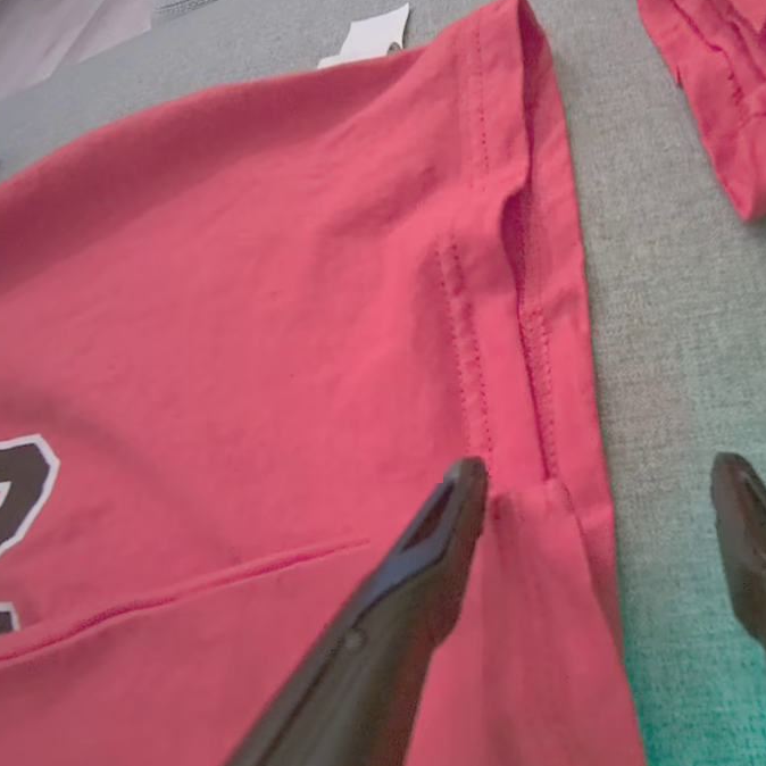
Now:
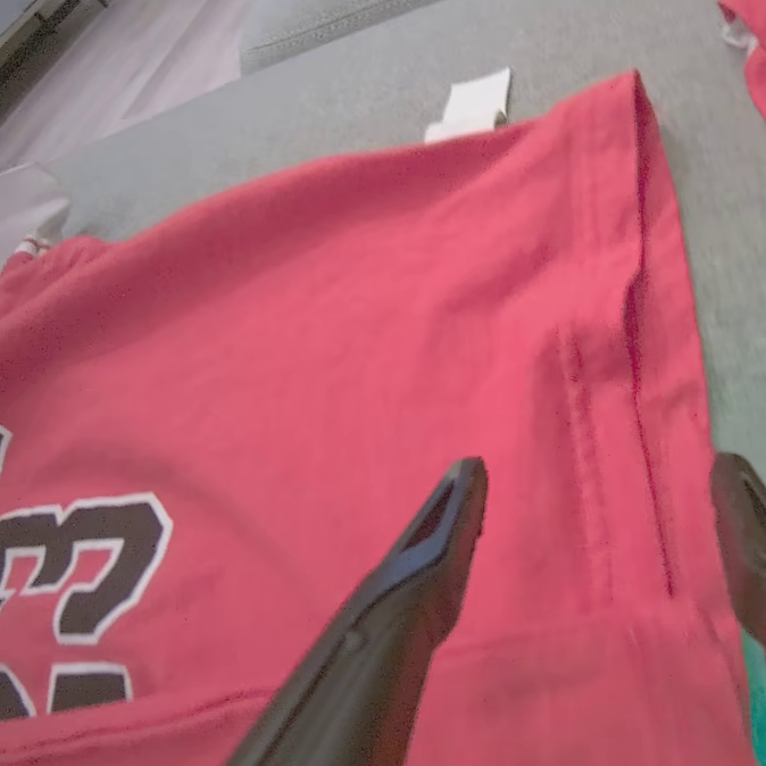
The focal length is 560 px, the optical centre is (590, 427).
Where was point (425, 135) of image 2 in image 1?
[316, 66]
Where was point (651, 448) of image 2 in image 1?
[533, 355]
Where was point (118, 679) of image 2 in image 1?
[5, 615]
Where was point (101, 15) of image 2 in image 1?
out of view
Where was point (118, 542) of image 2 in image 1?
[5, 485]
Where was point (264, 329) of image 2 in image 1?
[150, 265]
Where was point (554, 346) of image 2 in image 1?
[435, 260]
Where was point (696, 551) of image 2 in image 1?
[572, 448]
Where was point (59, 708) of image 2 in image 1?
out of view
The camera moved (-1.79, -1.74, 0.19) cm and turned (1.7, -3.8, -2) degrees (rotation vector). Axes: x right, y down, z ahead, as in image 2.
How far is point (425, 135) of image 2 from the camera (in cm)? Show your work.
Match in image 1: (316, 66)
Lens distortion: too large to triangulate
Depth by eye ≈ 20.1 cm
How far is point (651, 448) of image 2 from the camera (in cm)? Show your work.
Match in image 1: (533, 355)
Lens distortion: small
Without the rotation = (533, 355) rotated by (-1.7, 3.8, 2) degrees = (573, 371)
Parallax in x = 573 - 651 = -78 px
Pixels from centre = 573 - 590 = -17 px
Depth = (focal length × move right - pixels from centre × move ahead) / parallax = (560 × (-1.79) - (-17) × 0.19) / (-78) = (-1002.4 - (-3.23)) / (-78) = -999.17 / (-78) = 12.8 cm
